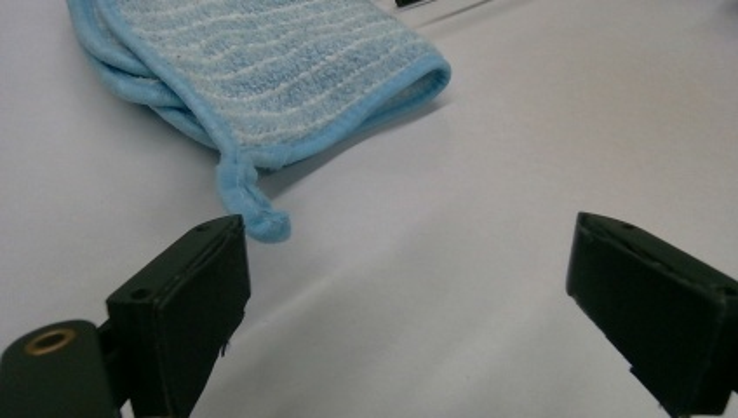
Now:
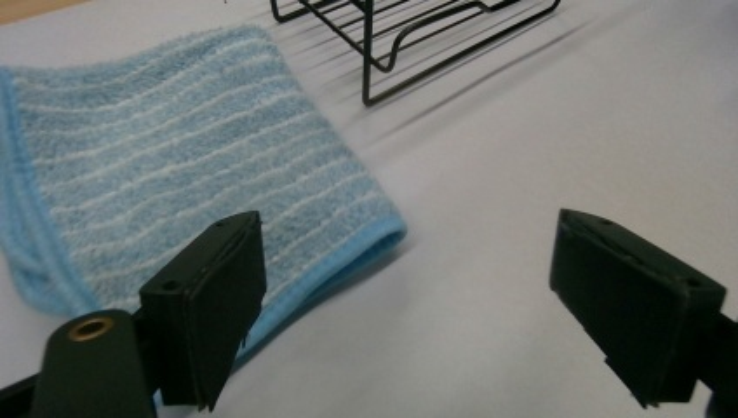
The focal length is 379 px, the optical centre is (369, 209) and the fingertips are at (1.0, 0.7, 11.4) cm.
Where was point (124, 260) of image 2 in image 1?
[205, 70]
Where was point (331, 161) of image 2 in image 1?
[380, 20]
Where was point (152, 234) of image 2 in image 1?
[227, 57]
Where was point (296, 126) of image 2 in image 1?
[346, 0]
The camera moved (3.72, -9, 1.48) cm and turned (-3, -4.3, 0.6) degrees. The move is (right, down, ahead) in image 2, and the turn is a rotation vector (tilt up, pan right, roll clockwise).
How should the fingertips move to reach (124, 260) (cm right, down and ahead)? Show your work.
In image 1: (205, 70)
Lens distortion: small
Corrected for the turn = (205, 70) rotated by (3, 4.3, -0.6) degrees = (233, 53)
Shift in y = 53 − 260 = -207 px
Pixels from centre = 53 − 209 = -156 px
Depth = (focal length × move down − pixels from centre × move ahead) / shift = (379 × (-9) − (-156) × 1.48) / (-207) = (-3411 − (-230.88)) / (-207) = -3180.12 / (-207) = 15.4 cm
Right of the camera = (x − centre x) × depth / focal length = (124 − 369) × 15.4 / 379 = -10.0 cm
Down from the camera = (y − centre y) × depth / focal length = (260 − 209) × 15.4 / 379 = 2.1 cm
Offset = (right, down, depth) − fingertips = (-10.0, 2.1, 15.4) − (1.0, 0.7, 11.4) = (-11.0, 1.4, 4.0) cm
If I closed now, would that point be between the fingertips? no
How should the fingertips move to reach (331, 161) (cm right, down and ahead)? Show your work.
In image 1: (380, 20)
Lens distortion: small
Corrected for the turn = (380, 20) rotated by (3, 4.3, -0.6) degrees = (407, -7)
Shift in y = -7 − 161 = -168 px
Pixels from centre = -7 − 209 = -216 px
Depth = (focal length × move down − pixels from centre × move ahead) / shift = (379 × (-9) − (-216) × 1.48) / (-168) = (-3411 − (-319.68)) / (-168) = -3091.32 / (-168) = 18.4 cm
Right of the camera = (x − centre x) × depth / focal length = (331 − 369) × 18.4 / 379 = -1.8 cm
Down from the camera = (y − centre y) × depth / focal length = (161 − 209) × 18.4 / 379 = -2.3 cm
Offset = (right, down, depth) − fingertips = (-1.8, -2.3, 18.4) − (1.0, 0.7, 11.4) = (-2.8, -3.0, 7.0) cm
If I closed now, would that point be between the fingertips? no
